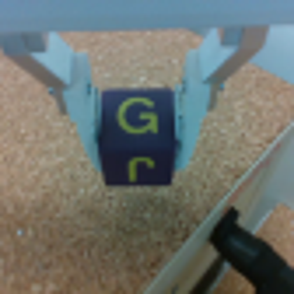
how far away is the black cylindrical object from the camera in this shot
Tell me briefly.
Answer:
The camera is separated from the black cylindrical object by 291 mm.
